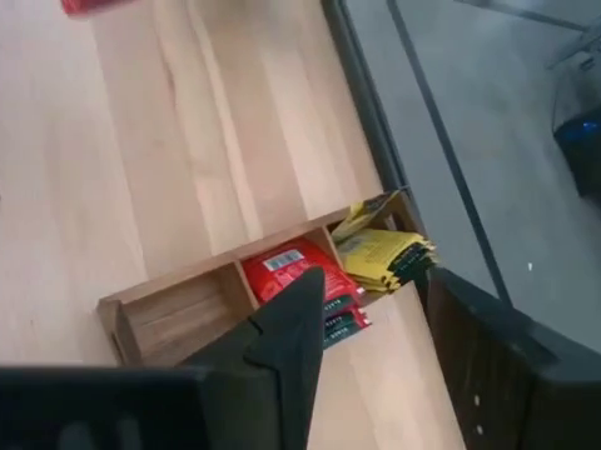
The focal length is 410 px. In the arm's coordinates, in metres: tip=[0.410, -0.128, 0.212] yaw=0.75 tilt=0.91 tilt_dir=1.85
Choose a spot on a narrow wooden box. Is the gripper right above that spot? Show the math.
Narrow wooden box: at (165, 316)
Where the gripper would land: (194, 359)
Gap right in the picture ≈ -0.026 m
Gap up in the picture ≈ 0.025 m
Picture right, in the arm's axes = (cos(yaw), sin(yaw)) = (cos(0.75), sin(0.75)) = (0.732, 0.682)
Picture up, in the arm's axes = (-sin(yaw), cos(yaw)) = (-0.682, 0.732)
Move = gap right · picture right + gap up · picture up = -0.026 · (0.732, 0.682) + 0.025 · (-0.682, 0.732) = (-0.036, 0.001) m
Target = tip + move = (0.410, -0.128) + (-0.036, 0.001) = (0.374, -0.127) m
Length of the move = √((-0.036)² + 0.001²) = 0.036 m
Lined up (within 0.02 m)? 0.036 ≥ 0.02, so no
